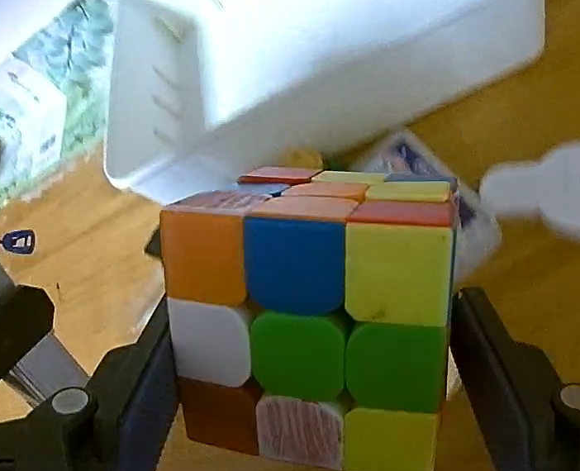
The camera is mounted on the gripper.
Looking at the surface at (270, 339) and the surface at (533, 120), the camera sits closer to the surface at (270, 339).
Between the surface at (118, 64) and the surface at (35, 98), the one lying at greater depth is the surface at (35, 98).
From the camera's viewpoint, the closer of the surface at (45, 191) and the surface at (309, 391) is the surface at (309, 391).
